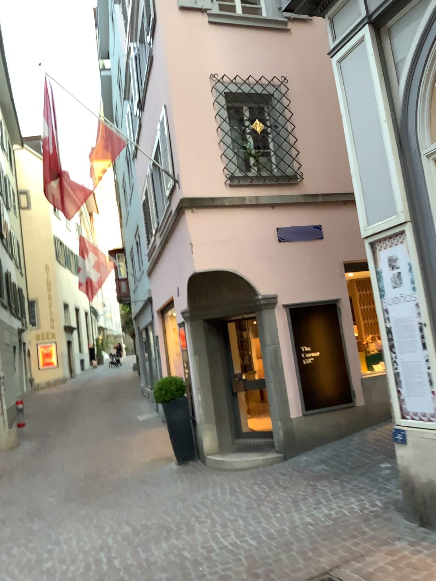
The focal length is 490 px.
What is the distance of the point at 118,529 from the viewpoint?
182 inches

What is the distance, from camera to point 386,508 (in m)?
4.14

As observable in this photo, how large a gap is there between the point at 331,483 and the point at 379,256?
242 centimetres

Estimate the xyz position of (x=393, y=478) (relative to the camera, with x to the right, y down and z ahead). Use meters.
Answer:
(1.71, 1.90, 4.75)

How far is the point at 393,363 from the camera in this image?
4.00 m

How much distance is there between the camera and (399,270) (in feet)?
12.8

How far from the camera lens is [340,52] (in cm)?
434

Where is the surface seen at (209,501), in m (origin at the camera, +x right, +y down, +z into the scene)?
(-0.08, 2.22, 4.97)

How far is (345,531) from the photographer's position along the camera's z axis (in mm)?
3832

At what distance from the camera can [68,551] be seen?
4.32 m

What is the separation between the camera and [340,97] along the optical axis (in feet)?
14.5

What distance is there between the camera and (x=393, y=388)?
4039mm

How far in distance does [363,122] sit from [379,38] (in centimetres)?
67

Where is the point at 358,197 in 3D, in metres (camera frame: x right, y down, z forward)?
(1.22, -0.75, 4.19)
